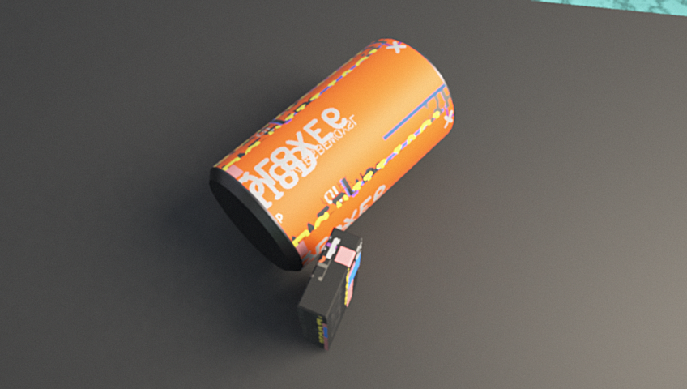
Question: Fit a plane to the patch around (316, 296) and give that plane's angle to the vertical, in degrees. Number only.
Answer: 90

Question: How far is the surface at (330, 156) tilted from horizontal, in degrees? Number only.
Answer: 23

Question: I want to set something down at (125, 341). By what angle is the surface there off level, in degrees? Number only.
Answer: 0

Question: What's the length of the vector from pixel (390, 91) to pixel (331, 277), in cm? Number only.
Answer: 9.7

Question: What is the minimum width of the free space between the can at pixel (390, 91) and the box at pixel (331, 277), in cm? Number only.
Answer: 0.6

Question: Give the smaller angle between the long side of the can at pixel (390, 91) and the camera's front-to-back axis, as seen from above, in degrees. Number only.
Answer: 43

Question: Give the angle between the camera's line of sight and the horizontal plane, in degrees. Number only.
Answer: 62

